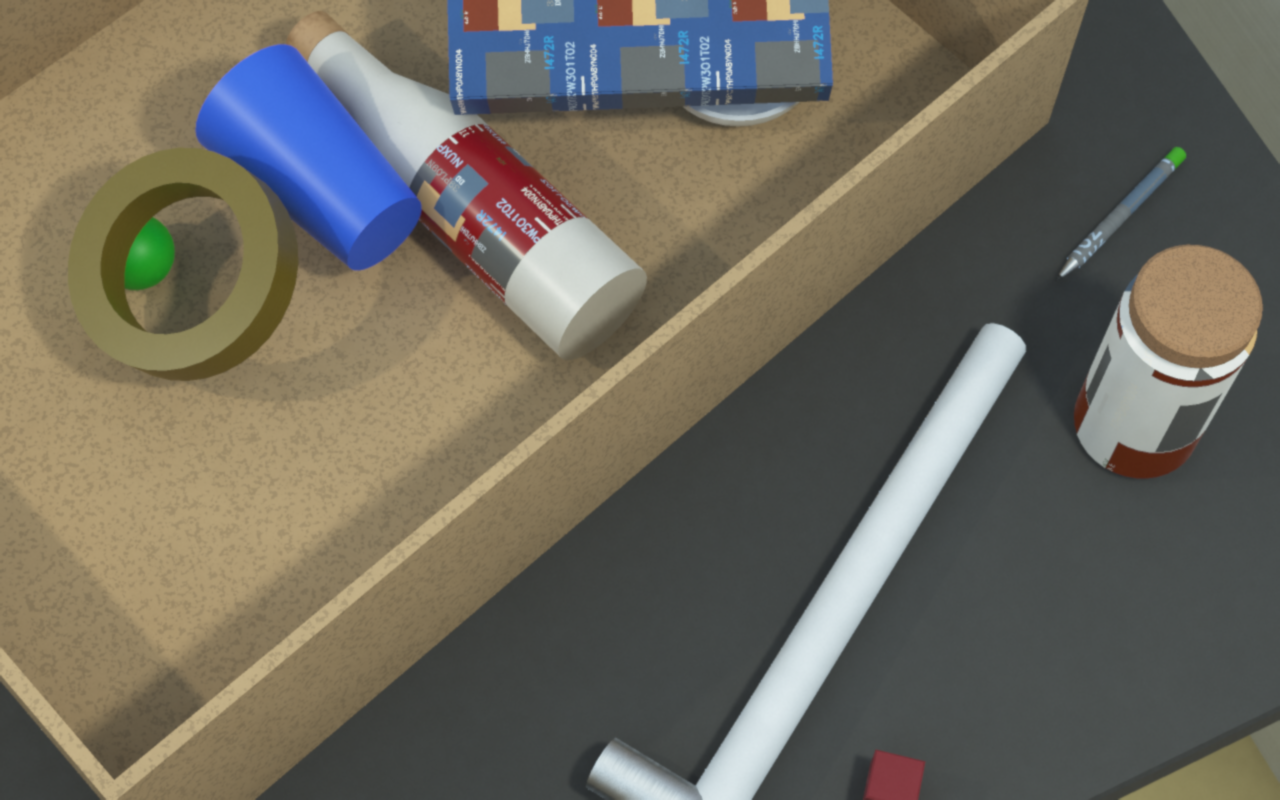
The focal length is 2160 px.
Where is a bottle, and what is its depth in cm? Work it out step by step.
Pixel: (482, 198)
Edge pixels: (295, 25), (617, 328)
Apparent size = sqrt((617 - 295)^2 + (328 - 25)^2) = 442 px
Actual size: about 23.7 cm
Depth = focal length * actual size / apparent size = 2160 * 23.7 / 442 = 115.8 cm
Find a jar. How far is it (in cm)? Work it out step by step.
Pixel: (1167, 360)
Edge pixels: (1107, 331), (1227, 391)
Apparent size = sqrt((1227 - 1107)^2 + (391 - 331)^2) = 134 px
Actual size: about 6.1 cm
Depth = focal length * actual size / apparent size = 2160 * 6.1 / 134 = 98.3 cm
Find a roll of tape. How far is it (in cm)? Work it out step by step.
Pixel: (119, 232)
Edge pixels: (117, 359), (247, 171)
Apparent size = sqrt((247 - 117)^2 + (359 - 171)^2) = 229 px
Actual size: about 11.0 cm
Depth = focal length * actual size / apparent size = 2160 * 11.0 / 229 = 103.8 cm
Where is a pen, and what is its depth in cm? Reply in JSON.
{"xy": [1123, 211], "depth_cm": 113.8}
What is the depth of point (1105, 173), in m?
1.158
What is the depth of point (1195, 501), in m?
1.074
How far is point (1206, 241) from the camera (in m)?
1.140
